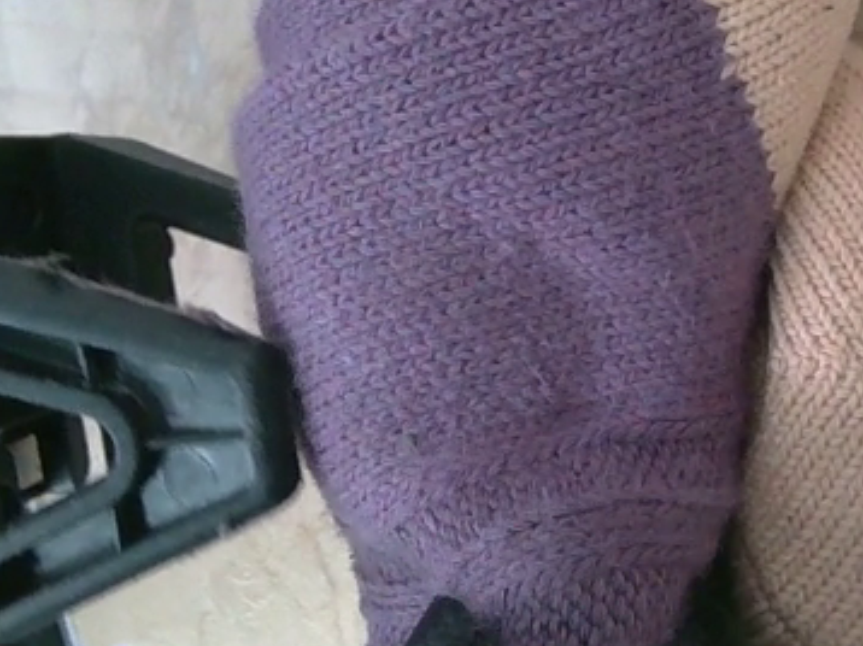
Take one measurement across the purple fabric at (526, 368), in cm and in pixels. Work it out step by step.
Actual size ≈ 4.1 cm
Edges: (307, 434), (755, 301)
Size in the image = √((755 − 307)² + (434 − 301)²) = 467 px
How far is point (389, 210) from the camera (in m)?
0.08
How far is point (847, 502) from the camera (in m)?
0.08
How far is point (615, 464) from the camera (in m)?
0.08
